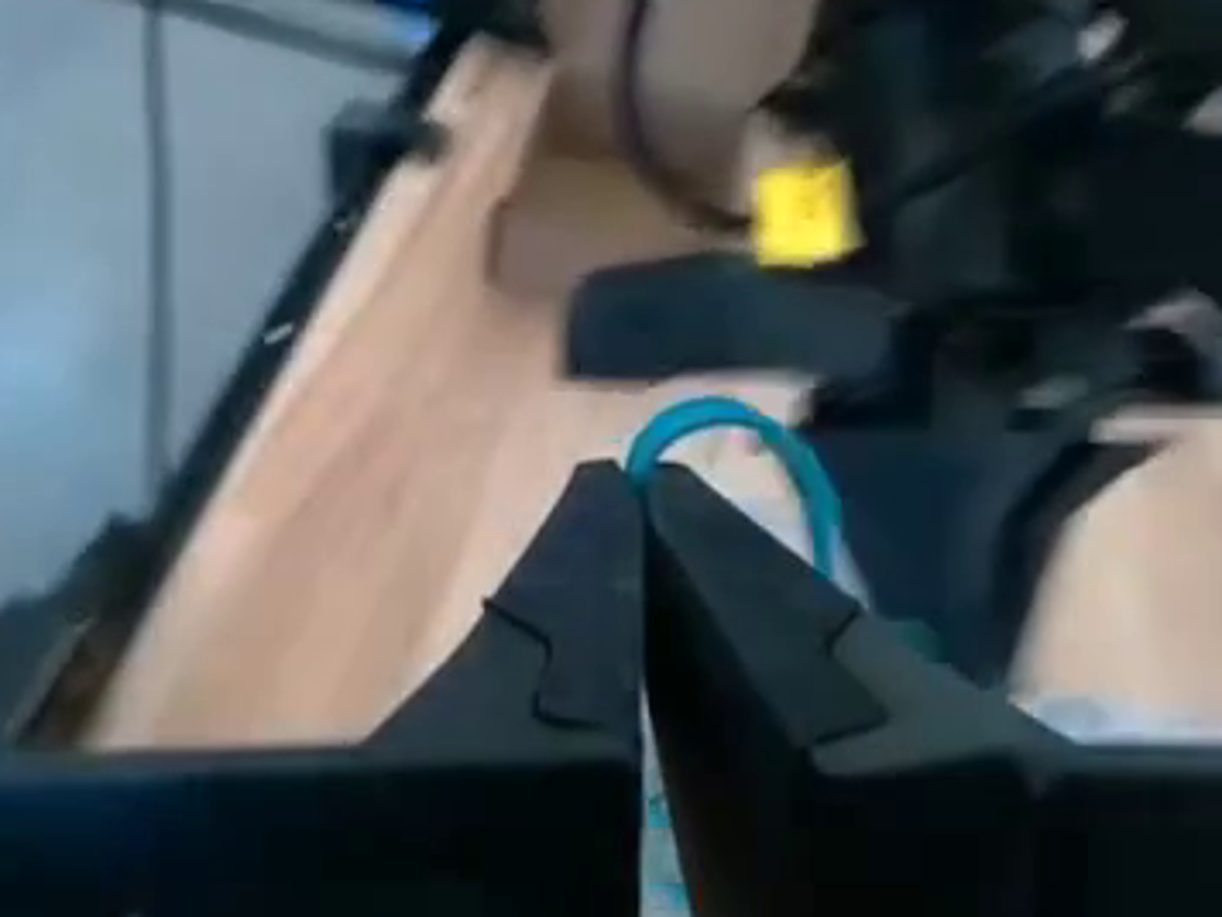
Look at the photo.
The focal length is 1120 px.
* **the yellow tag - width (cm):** 1.6
